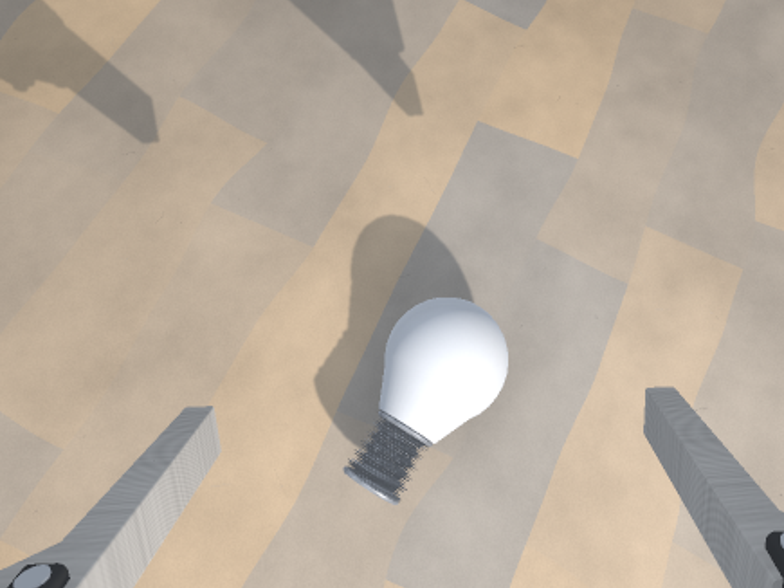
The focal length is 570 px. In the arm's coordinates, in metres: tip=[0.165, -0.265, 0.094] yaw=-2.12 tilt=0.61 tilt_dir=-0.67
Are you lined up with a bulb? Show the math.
Bulb: pixel (429, 386)
Where the gripper would land if lowered straight down: (424, 431)
Gap right in the image: about 0.002 m
Gap up in the image: about 0.015 m
Image right, in the arm's axes = (cos(yaw), sin(yaw)) = (cos(-2.12), sin(-2.12)) = (-0.522, -0.853)
Image up, in the arm's axes = (-sin(yaw), cos(yaw)) = (0.853, -0.522)
Move = gap right * image right + gap up * image up = 0.002 * (-0.522, -0.853) + 0.015 * (0.853, -0.522) = (0.012, -0.010) m
New position = tip + move = (0.165, -0.265) + (0.012, -0.010) = (0.177, -0.275) m
Distance to move = sqrt(0.012^2 + (-0.010)^2) = 0.016 m
Lined up (within 0.02 m)? 0.016 < 0.02, so yes
